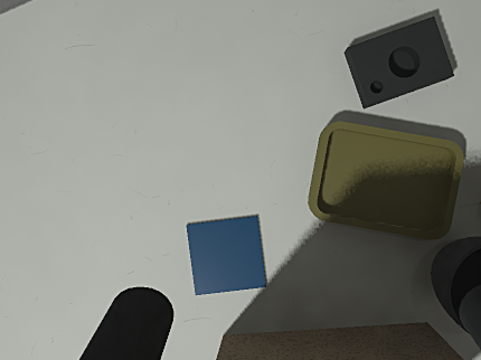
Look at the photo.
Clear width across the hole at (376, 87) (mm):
9
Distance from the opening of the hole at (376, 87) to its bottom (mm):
7
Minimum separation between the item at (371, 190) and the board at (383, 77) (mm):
13
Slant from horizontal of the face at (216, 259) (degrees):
0
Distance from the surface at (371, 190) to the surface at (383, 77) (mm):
78
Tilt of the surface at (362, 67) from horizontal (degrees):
0
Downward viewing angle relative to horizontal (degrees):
86
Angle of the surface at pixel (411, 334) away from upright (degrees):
0
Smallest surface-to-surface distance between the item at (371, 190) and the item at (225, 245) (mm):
38
